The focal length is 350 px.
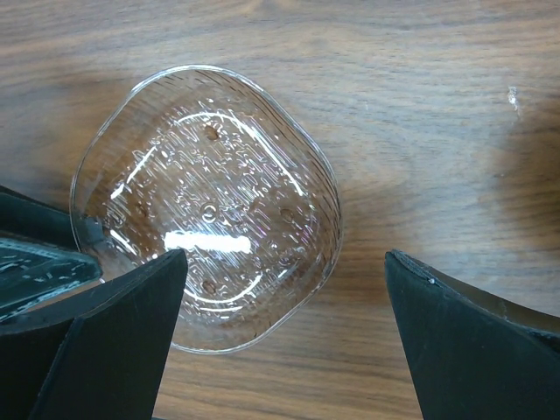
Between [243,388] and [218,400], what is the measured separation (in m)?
0.02

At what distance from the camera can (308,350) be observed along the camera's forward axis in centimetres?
20.1

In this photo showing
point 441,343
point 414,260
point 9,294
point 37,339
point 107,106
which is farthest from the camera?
point 107,106

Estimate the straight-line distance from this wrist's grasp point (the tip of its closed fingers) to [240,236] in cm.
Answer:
5.4

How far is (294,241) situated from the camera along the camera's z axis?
19.3 cm

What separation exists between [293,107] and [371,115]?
4.1cm

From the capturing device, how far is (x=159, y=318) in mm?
119

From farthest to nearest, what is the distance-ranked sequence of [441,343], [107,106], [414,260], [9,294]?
1. [107,106]
2. [9,294]
3. [414,260]
4. [441,343]

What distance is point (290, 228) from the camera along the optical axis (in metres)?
0.19

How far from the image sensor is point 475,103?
16.7 cm

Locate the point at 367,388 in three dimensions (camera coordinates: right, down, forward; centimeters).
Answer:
(4.7, 9.9, 19.7)

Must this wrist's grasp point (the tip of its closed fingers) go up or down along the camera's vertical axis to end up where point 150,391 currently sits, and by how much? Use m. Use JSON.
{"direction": "down", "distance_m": 0.040}

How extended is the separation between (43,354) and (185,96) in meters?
0.16

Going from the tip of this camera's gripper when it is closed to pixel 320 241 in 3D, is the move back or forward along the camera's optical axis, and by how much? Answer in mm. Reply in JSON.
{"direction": "forward", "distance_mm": 40}

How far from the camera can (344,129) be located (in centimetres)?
18.0

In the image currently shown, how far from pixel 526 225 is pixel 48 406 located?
0.20 m

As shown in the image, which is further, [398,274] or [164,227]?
[164,227]

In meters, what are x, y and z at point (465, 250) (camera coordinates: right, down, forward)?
(0.092, 0.018, 0.176)

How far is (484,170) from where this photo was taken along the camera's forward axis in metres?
0.17

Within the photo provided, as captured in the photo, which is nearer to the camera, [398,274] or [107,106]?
[398,274]

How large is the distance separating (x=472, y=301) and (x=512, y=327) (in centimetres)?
2.1

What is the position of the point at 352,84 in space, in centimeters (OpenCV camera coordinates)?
(3.3, -6.7, 17.6)

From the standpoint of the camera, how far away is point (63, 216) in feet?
0.65

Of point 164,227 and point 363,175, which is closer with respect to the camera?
point 363,175

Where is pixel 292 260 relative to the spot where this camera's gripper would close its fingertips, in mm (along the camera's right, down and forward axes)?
(5, 7, 45)

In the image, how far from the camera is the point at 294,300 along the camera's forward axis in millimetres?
198

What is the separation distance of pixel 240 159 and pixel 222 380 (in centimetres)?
13.7
